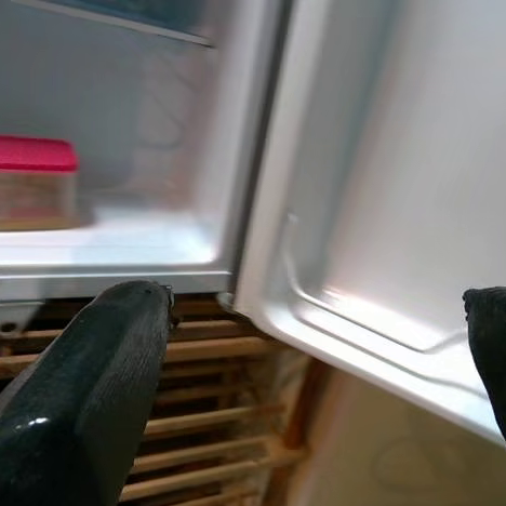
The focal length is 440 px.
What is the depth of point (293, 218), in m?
0.27
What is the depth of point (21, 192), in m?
0.37
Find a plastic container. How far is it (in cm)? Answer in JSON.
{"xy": [11, 183], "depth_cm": 35.8}
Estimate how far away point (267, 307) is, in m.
0.30
